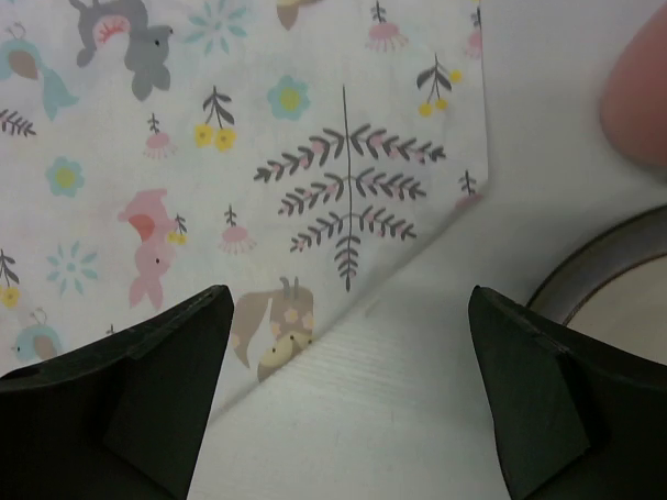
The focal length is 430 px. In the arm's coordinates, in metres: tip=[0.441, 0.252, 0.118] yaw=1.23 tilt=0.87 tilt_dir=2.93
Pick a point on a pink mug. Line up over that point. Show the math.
Pink mug: at (653, 98)
Where the gripper would land: (379, 269)
Error right in the image ~ 0.115 m
Error up in the image ~ 0.073 m
Image right, in the arm's axes = (cos(yaw), sin(yaw)) = (cos(1.23), sin(1.23)) = (0.334, 0.942)
Image up, in the arm's axes = (-sin(yaw), cos(yaw)) = (-0.942, 0.334)
Move = error right * image right + error up * image up = 0.115 * (0.334, 0.942) + 0.073 * (-0.942, 0.334) = (-0.030, 0.133) m
New position = tip + move = (0.441, 0.252) + (-0.030, 0.133) = (0.411, 0.385) m
Distance to move = sqrt((-0.030)**2 + 0.133**2) = 0.136 m
Lined up before moving (within 0.02 m)? 0.136 >= 0.02, so no
